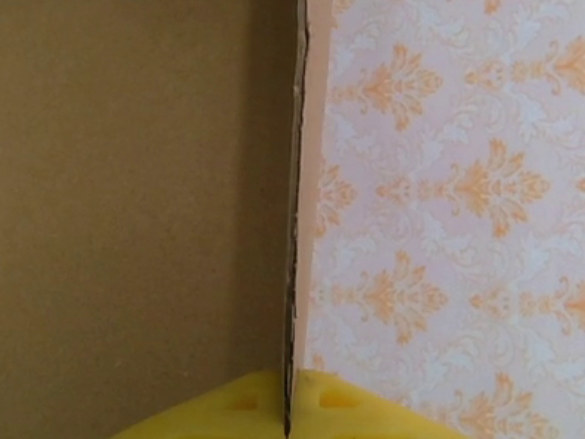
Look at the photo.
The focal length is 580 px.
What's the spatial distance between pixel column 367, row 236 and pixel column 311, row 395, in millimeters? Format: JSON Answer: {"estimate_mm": 317}
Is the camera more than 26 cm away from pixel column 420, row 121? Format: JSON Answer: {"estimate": true}
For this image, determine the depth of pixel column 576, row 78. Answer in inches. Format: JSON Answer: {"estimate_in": 13.3}
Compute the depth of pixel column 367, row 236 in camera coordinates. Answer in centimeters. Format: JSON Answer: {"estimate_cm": 39.6}
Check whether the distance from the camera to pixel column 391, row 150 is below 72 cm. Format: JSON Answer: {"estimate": true}
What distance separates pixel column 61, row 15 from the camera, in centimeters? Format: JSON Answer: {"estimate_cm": 17.0}
